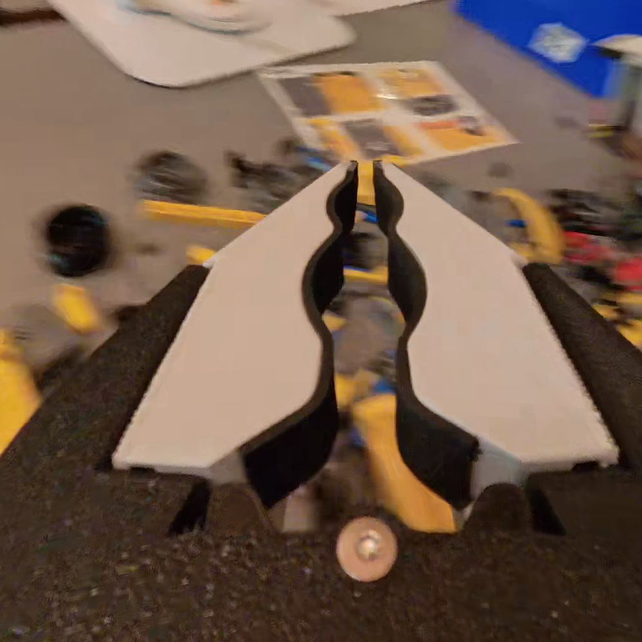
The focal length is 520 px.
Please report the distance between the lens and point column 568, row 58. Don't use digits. Five hundred twenty millimetres.
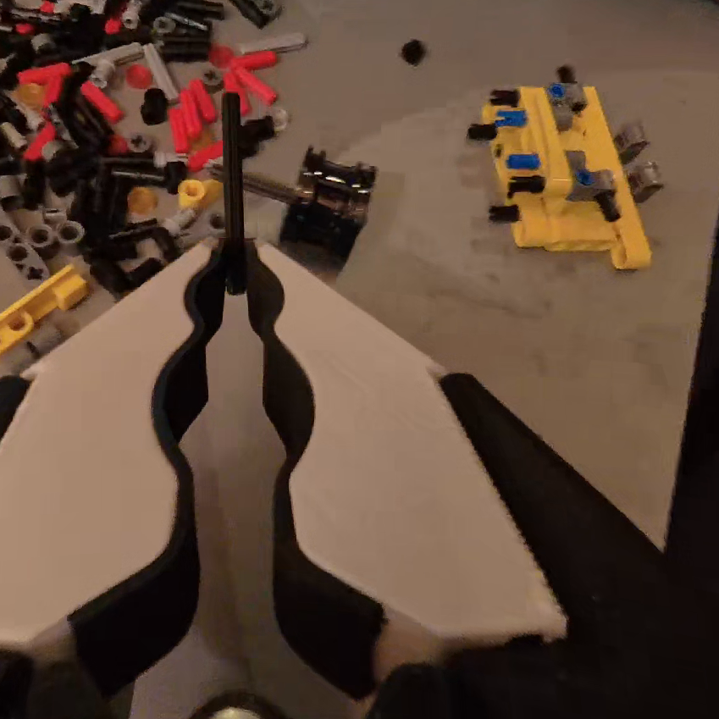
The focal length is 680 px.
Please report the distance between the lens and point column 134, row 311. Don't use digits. One hundred four millimetres.
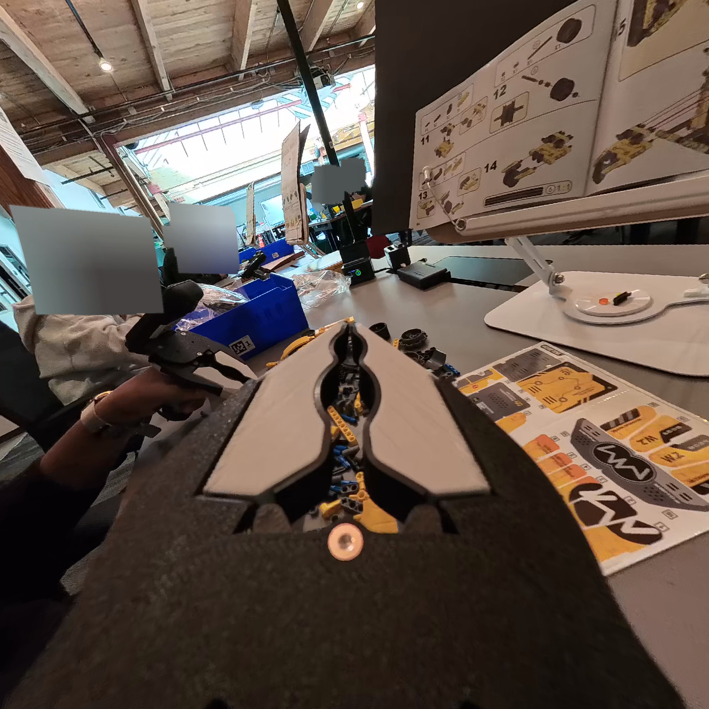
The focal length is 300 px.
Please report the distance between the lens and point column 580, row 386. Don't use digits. Two hundred fifty-seven millimetres.
